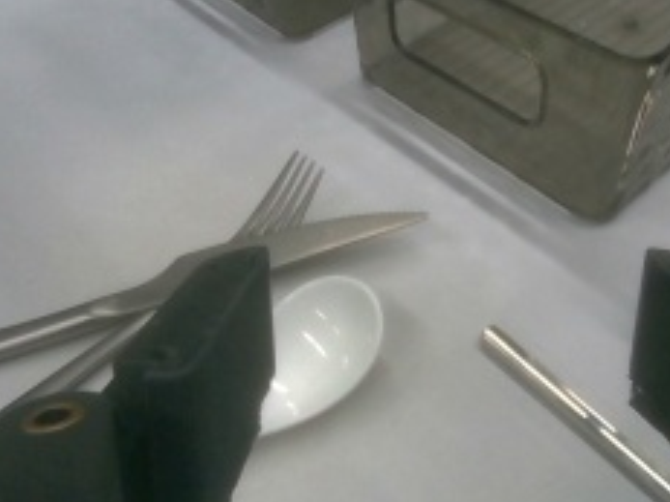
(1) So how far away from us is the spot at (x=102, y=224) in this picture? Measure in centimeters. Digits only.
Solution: 27.9
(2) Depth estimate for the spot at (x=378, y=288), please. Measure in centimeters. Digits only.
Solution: 23.7
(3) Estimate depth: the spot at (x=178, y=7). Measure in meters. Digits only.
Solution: 0.389
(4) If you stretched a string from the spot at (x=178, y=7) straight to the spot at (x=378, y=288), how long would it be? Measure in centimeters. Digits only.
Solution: 24.7
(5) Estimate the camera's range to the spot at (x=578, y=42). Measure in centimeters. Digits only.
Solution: 19.3
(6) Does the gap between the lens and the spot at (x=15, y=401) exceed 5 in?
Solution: yes
